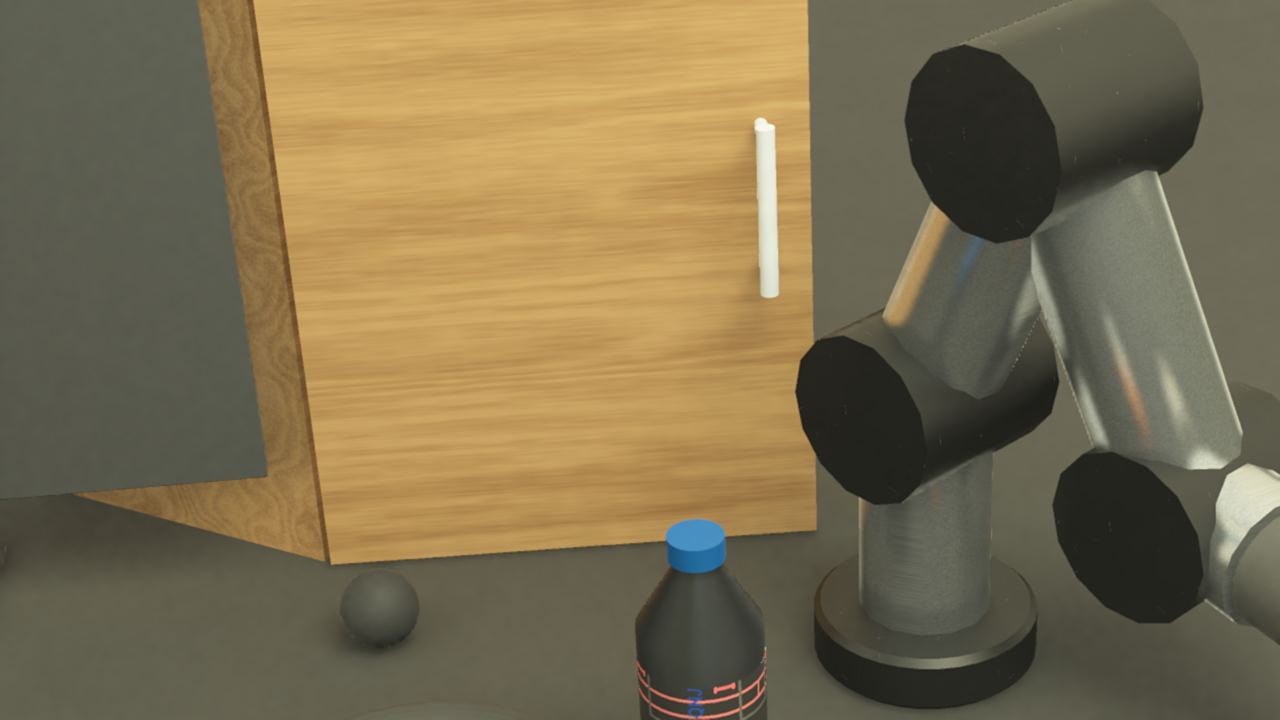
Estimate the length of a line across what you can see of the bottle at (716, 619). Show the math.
Real size ≈ 6.6 cm
Edges: (635, 622), (763, 618)
Apparent size = sqrt((763 - 635)^2 + (622 - 618)^2) = 128 px
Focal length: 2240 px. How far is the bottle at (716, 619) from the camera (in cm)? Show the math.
Distance from the camera = focal length * real size / apparent size = 2240 * 6.6 / 128 = 115.5 cm
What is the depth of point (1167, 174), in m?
1.93
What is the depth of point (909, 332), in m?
1.19
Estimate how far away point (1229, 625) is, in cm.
134.2
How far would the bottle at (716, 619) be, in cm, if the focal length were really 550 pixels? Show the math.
Distance from the camera = focal length * real size / apparent size = 550 * 6.6 / 128 = 28.4 cm
